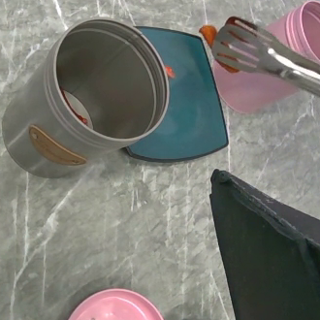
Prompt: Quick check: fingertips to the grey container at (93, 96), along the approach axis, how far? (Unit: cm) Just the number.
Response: 21.7

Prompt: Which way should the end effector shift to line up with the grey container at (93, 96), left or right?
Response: left

